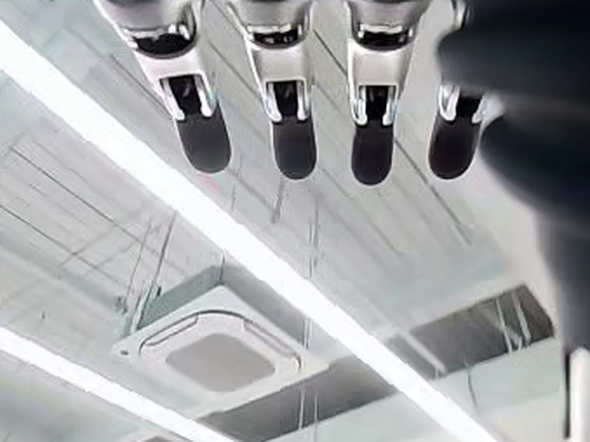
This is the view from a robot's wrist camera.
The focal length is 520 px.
quick q: pixel (185,100) farther from cam than pixel (470,61)? Return a boolean.
Answer: true
the depth at pixel (197,134), in cm? Roughly is fine.
Answer: about 17cm
How far is pixel (185,100) from pixel (455,152), in cm? Roughly is fine.
Answer: about 8cm
How far is it from pixel (470,61) over to pixel (387,126), in cm? Roughly is fine.
Answer: about 11cm
